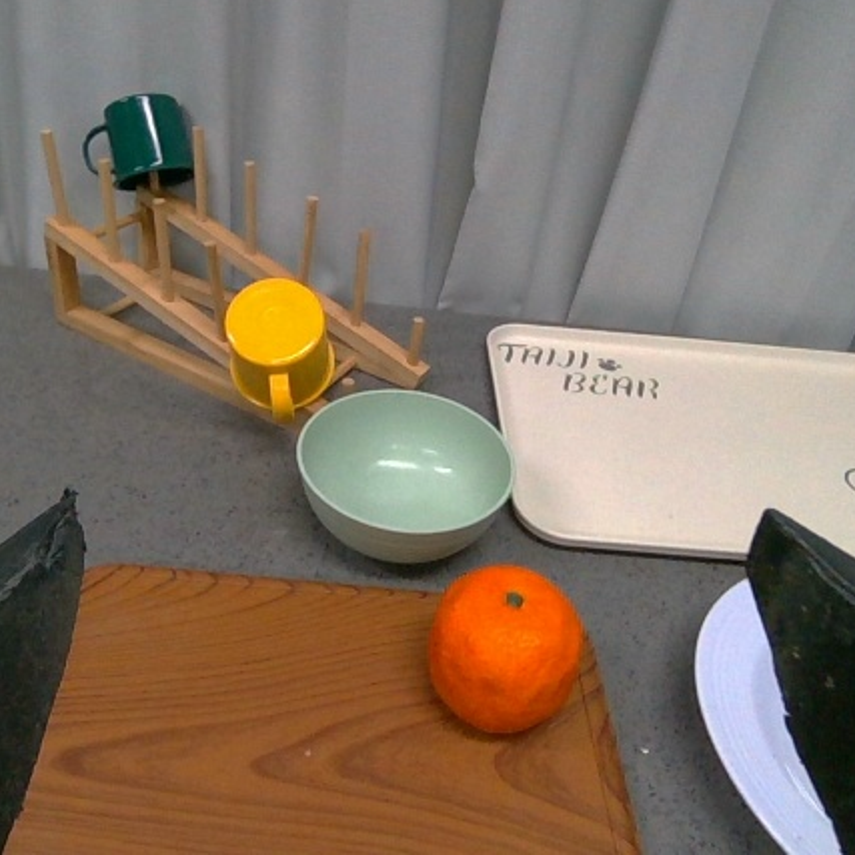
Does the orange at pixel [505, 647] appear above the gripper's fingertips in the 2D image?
no
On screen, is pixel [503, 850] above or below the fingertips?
below
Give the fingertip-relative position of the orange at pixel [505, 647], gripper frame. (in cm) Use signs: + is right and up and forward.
(6.7, -21.6, 17.4)
